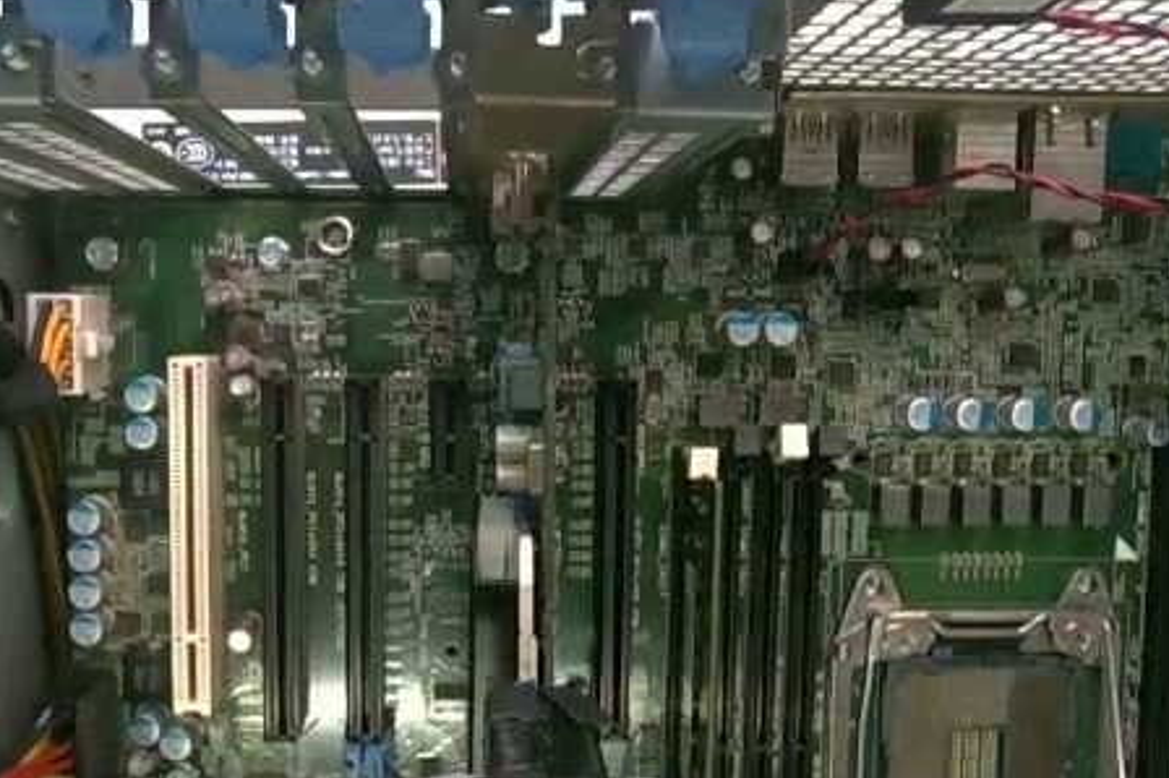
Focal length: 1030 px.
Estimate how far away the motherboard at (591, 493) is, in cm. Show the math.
True size ≈ 27.5 cm
Edge pixels: (69, 461), (1150, 528)
Apparent size = √((1150 - 69)² + (528 - 461)²) = 1083 px
Distance from the camera = focal length · true size / apparent size = 1030 · 27.5 / 1083 = 26.2 cm
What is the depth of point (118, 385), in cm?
25.2
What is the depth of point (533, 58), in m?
0.140
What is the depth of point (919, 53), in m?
0.188
